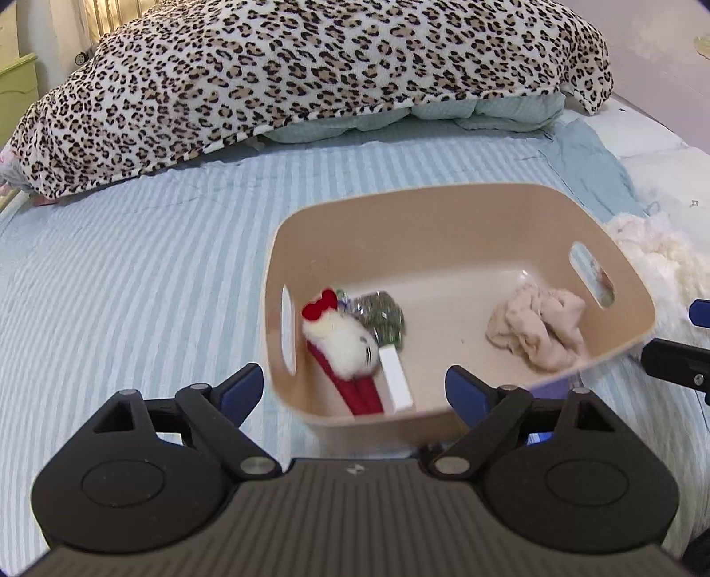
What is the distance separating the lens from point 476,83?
1.682ft

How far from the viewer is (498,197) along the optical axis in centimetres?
31.1

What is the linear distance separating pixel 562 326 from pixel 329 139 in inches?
21.37

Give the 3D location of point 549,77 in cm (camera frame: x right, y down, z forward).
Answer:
(38.9, -42.7, 48.0)

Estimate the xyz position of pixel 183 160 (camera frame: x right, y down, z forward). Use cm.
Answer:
(-33.6, -25.2, 55.0)

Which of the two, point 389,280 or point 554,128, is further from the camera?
point 554,128

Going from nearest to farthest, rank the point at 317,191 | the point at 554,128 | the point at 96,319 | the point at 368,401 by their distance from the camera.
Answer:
the point at 368,401 < the point at 96,319 < the point at 317,191 < the point at 554,128

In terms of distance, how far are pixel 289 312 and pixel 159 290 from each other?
20.9cm

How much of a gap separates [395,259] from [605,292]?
0.737ft

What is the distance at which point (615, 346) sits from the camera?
0.754 feet

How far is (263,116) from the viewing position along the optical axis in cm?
52.6

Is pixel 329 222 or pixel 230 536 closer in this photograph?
pixel 230 536

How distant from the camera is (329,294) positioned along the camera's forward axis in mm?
307

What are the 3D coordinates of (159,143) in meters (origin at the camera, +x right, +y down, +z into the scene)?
(-0.379, -0.282, 0.514)

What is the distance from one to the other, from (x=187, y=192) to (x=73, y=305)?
274 mm

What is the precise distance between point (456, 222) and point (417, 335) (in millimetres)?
122

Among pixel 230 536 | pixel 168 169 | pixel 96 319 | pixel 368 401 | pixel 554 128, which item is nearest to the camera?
pixel 230 536

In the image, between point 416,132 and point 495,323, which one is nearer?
point 495,323

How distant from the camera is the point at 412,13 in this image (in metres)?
0.421

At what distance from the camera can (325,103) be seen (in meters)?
0.523

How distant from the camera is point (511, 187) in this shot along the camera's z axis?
0.304m

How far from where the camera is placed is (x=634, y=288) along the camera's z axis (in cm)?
21.0
